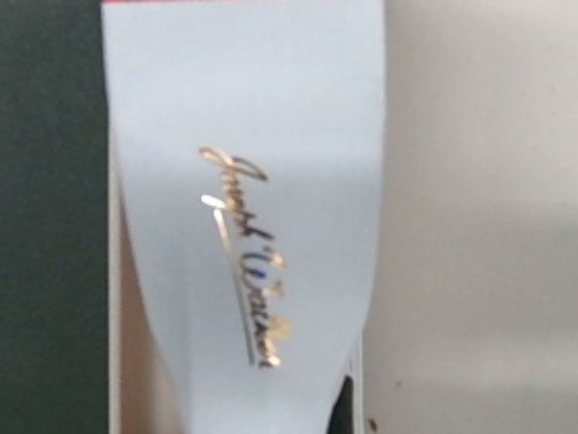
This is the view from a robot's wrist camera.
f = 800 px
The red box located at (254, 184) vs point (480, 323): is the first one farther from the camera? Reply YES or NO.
NO.

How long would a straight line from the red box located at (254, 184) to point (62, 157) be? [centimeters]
10.5 centimeters.

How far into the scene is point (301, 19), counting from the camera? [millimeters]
113 millimeters.

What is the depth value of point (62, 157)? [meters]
0.208 meters.

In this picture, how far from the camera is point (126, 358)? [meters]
0.206 meters.

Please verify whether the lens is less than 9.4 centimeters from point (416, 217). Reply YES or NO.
NO.

